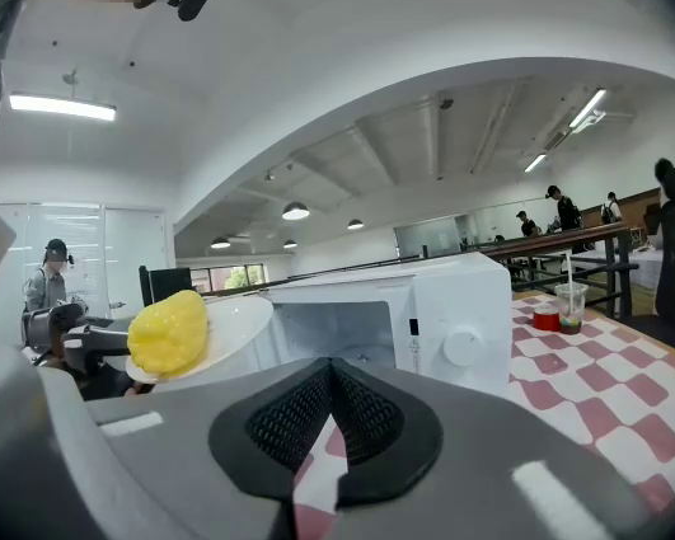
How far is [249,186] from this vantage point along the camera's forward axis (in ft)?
11.888

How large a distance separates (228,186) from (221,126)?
31.60 inches

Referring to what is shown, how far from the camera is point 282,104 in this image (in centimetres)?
134.3

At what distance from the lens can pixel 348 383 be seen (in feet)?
0.299

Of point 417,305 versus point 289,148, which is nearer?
point 417,305

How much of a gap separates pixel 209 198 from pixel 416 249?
4.952m

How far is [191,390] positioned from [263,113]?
2.168 m

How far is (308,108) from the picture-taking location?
1.236 m

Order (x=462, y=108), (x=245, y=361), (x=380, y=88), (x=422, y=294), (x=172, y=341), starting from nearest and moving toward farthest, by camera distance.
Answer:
(x=172, y=341), (x=422, y=294), (x=245, y=361), (x=380, y=88), (x=462, y=108)

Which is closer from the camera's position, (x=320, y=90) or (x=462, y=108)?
(x=320, y=90)

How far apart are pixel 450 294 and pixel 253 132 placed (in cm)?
212.3

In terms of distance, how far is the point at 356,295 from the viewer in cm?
27.8

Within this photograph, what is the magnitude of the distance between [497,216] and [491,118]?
258.7cm

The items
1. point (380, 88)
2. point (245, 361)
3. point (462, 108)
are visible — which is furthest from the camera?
point (462, 108)

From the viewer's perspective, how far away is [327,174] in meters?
3.848

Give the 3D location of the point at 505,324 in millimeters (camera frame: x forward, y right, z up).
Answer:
(142, 153, -52)

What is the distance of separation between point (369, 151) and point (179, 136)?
3398 millimetres

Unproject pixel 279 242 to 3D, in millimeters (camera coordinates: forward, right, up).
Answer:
(5459, -1717, 813)

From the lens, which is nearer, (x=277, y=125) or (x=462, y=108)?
(x=277, y=125)

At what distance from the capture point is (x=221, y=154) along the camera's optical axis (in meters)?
1.781

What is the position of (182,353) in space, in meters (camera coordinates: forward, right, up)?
(0.139, -0.139, -0.078)

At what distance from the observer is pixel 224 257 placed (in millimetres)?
5071

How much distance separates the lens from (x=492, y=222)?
4.172 meters
